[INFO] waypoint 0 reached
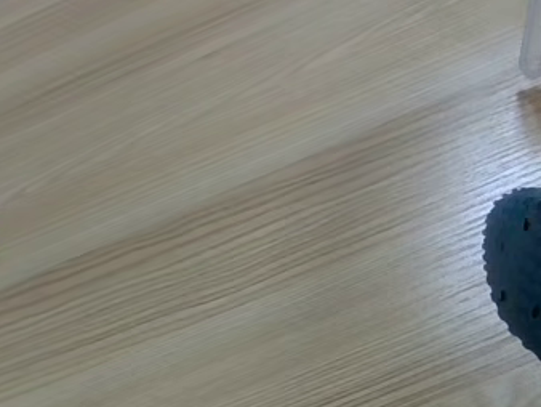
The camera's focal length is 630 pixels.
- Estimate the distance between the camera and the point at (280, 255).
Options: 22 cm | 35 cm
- 35 cm
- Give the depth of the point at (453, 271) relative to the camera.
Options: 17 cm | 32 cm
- 32 cm
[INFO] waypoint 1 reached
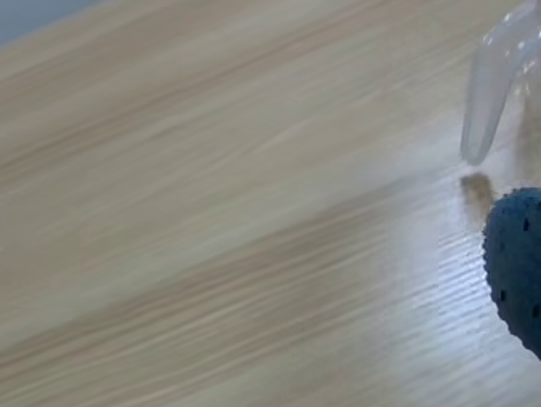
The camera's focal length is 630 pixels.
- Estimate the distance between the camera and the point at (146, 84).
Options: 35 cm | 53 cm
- 53 cm
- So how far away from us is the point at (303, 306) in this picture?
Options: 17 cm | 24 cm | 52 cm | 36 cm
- 36 cm
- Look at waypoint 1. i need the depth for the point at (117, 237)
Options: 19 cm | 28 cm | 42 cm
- 42 cm
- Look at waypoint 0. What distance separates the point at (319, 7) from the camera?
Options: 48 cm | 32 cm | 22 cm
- 48 cm
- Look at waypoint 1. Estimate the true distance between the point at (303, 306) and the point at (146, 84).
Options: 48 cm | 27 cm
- 27 cm
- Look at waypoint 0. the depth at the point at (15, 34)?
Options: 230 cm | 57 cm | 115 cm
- 57 cm
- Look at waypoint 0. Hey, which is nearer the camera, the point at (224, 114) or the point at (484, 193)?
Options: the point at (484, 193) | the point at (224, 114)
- the point at (484, 193)
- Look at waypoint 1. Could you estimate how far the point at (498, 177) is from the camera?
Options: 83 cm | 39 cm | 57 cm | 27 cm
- 39 cm
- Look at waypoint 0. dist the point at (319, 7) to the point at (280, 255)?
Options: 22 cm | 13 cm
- 22 cm
